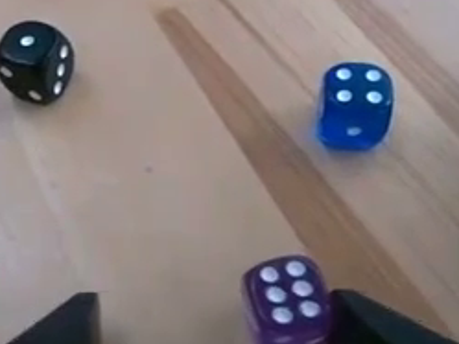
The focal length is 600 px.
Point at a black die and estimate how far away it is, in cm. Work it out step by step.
Pixel: (35, 54)
Opposite edges: (21, 99), (46, 24)
Size in the image = √((46 - 21)² + (99 - 24)²) = 79 px
Actual size ≈ 1.8 cm
Depth = focal length · actual size / size in the image = 600 · 1.8 / 79 = 13.7 cm
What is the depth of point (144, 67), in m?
0.150
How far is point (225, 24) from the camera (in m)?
0.155
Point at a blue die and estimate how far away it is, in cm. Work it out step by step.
Pixel: (356, 85)
Opposite edges: (352, 150), (360, 64)
Size in the image = √((360 - 352)² + (150 - 64)²) = 86 px
Actual size ≈ 1.8 cm
Depth = focal length · actual size / size in the image = 600 · 1.8 / 86 = 12.6 cm
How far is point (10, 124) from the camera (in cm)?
14.4
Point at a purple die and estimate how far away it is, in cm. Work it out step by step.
Pixel: (286, 295)
Opposite edges: (248, 314), (327, 295)
Size in the image = √((327 - 248)² + (314 - 295)²) = 81 px
Actual size ≈ 1.4 cm
Depth = focal length · actual size / size in the image = 600 · 1.4 / 81 = 10.4 cm
